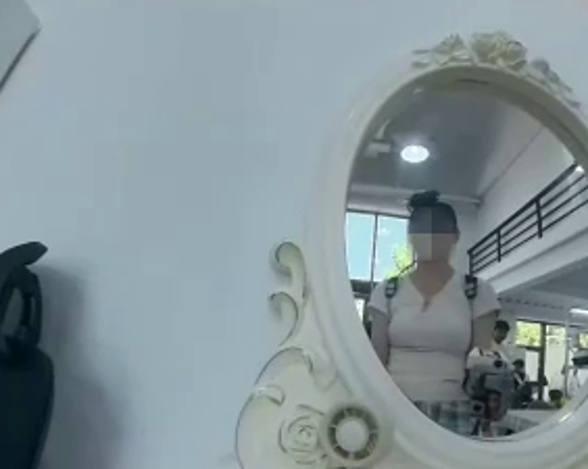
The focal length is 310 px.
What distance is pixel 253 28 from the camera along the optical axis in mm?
624

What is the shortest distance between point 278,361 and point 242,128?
37.3 centimetres

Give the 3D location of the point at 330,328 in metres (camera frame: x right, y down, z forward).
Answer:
(0.041, 0.108, 0.351)

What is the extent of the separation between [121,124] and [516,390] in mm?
794

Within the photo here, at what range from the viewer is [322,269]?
0.38m

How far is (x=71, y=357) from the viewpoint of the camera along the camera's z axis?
1.438ft

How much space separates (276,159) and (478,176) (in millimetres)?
313

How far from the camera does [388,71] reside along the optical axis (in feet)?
1.57

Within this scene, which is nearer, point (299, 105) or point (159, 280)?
point (159, 280)

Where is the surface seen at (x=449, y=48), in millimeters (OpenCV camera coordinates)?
(243, -322, 472)

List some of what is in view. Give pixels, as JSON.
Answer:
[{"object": "mirror", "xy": [480, 274]}]

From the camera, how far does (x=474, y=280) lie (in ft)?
1.27

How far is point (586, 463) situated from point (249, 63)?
2.773 ft

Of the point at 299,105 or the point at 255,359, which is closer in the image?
the point at 255,359

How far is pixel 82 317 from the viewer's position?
0.46 metres

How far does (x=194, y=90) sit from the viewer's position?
580 mm

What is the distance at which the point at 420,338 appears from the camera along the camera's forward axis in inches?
14.31
